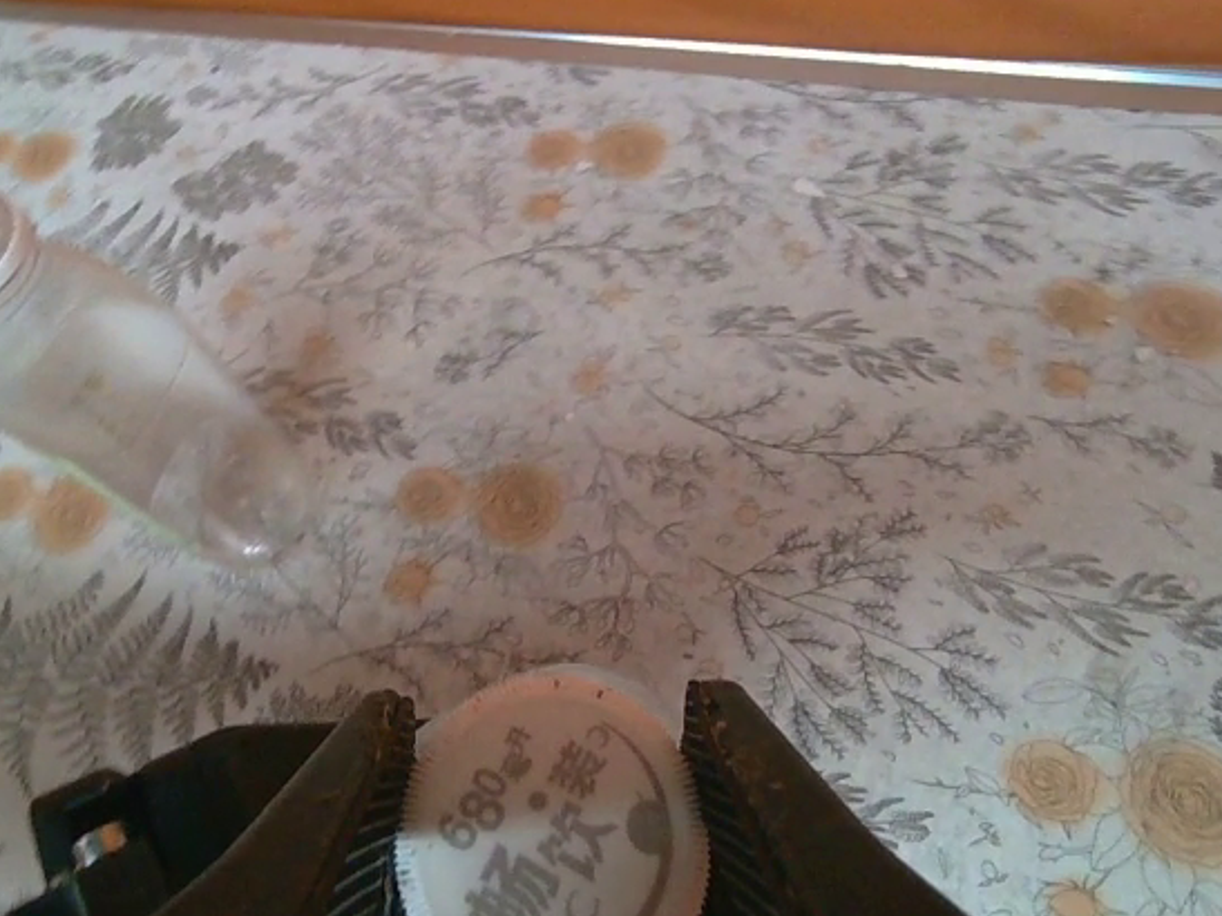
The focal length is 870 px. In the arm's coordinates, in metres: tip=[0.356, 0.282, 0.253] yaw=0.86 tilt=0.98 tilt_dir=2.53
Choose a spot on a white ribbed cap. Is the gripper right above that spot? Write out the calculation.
White ribbed cap: at (552, 834)
Spot straight below the gripper: (647, 859)
Offset right in the image ≈ 0.004 m
Offset up in the image ≈ -0.012 m, ignoring height (the point only appears above the landing spot because of the viewpoint)
Image right, in the arm's axes = (cos(yaw), sin(yaw)) = (cos(0.86), sin(0.86)) = (0.652, 0.758)
Image up, in the arm's axes = (-sin(yaw), cos(yaw)) = (-0.758, 0.652)
Move = offset right × image right + offset up × image up = 0.004 × (0.652, 0.758) + (-0.012) × (-0.758, 0.652) = (0.012, -0.005) m
Goal = tip + move = (0.356, 0.282) + (0.012, -0.005) = (0.368, 0.277) m
Distance to move = √(0.012² + (-0.005)²) = 0.013 m
Lined up (within 0.02 m)? 0.013 < 0.02, so yes
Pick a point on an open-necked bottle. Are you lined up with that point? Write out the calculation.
Open-necked bottle: at (54, 354)
Spot straight below the gripper: (647, 859)
Offset right in the image ≈ -0.155 m
Offset up in the image ≈ 0.128 m
Image right, in the arm's axes = (cos(yaw), sin(yaw)) = (cos(0.86), sin(0.86)) = (0.652, 0.758)
Image up, in the arm's axes = (-sin(yaw), cos(yaw)) = (-0.758, 0.652)
Move = offset right × image right + offset up × image up = -0.155 × (0.652, 0.758) + 0.128 × (-0.758, 0.652) = (-0.198, -0.034) m
Goal = tip + move = (0.356, 0.282) + (-0.198, -0.034) = (0.158, 0.248) m
Distance to move = √((-0.198)² + (-0.034)²) = 0.201 m
Lined up (within 0.02 m)? 0.201 ≥ 0.02, so no
